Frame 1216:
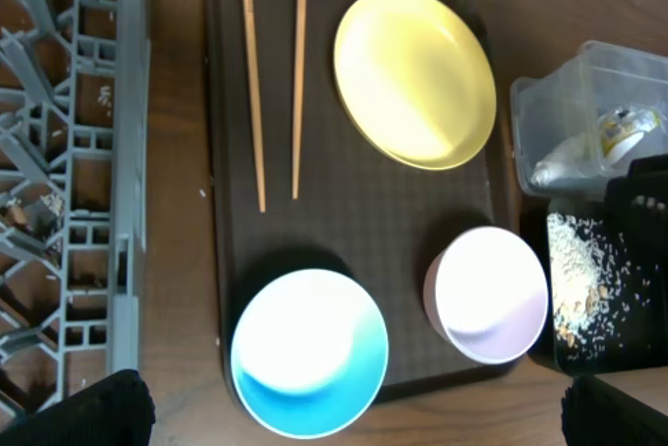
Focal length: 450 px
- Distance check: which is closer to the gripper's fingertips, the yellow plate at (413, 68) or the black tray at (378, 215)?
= black tray
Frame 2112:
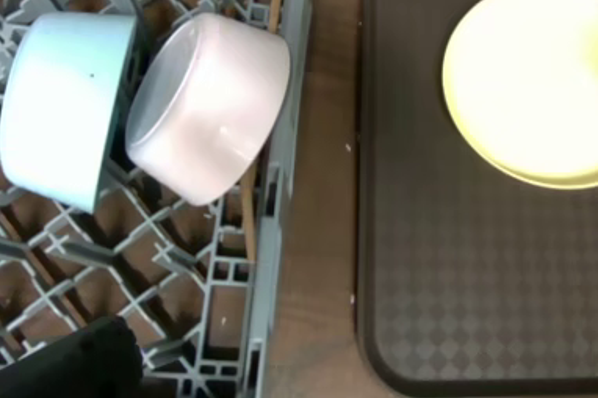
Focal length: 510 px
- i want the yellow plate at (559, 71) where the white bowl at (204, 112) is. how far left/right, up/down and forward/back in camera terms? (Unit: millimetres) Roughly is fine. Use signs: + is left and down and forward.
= 254, 57, -190
